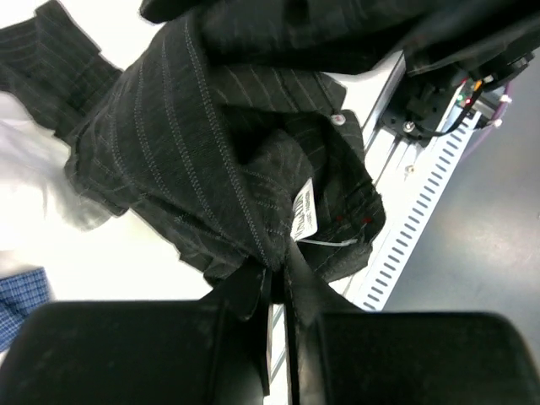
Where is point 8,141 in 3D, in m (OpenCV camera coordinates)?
(-0.238, -0.055, 0.292)

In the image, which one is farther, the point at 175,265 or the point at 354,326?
the point at 175,265

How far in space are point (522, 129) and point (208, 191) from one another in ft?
1.61

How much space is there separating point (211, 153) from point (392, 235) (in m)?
0.36

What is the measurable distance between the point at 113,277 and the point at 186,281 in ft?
0.26

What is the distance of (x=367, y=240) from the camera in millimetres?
180

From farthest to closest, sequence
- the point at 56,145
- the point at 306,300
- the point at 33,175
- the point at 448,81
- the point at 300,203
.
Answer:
the point at 448,81 > the point at 56,145 > the point at 33,175 > the point at 300,203 > the point at 306,300

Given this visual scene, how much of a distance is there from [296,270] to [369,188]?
96 millimetres

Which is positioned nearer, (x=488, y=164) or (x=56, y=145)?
(x=56, y=145)

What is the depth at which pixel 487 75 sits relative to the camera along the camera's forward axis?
1.007ft

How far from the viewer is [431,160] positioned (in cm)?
41.2

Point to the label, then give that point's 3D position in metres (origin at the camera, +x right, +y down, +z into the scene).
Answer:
[305,213], at (0.014, 0.004, 0.144)

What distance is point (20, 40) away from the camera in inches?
12.26

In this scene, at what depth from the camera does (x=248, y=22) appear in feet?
0.29

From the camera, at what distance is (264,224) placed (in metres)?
0.10

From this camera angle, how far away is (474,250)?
0.42 m

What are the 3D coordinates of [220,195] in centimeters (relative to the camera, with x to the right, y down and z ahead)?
(-1.6, -0.2, 9.9)

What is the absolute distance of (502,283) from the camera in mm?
427
